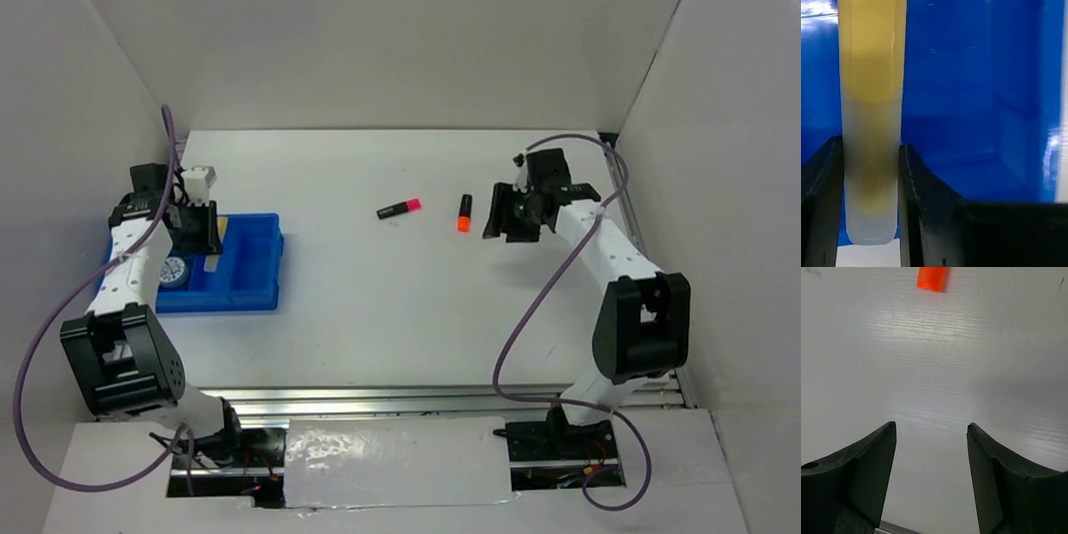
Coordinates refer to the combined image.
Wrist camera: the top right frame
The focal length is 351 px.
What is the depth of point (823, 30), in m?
0.252
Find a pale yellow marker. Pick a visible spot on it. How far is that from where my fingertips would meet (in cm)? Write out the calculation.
Where the fingertips would meet: at (871, 148), depth: about 14.9 cm
Pale yellow marker: at (870, 96), depth: about 13.0 cm
Forward = object depth - fingertip depth = 13.0 - 14.9 = -1.9 cm
Right of the fingertips: about 0.1 cm
Down from the fingertips: about -2.1 cm
Straight-line distance = sqrt(forward^2 + right^2 + down^2) = sqrt((-1.9)^2 + 0.1^2 + (-2.1)^2) = 2.8 cm
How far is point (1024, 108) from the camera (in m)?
0.222
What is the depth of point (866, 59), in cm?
12.5
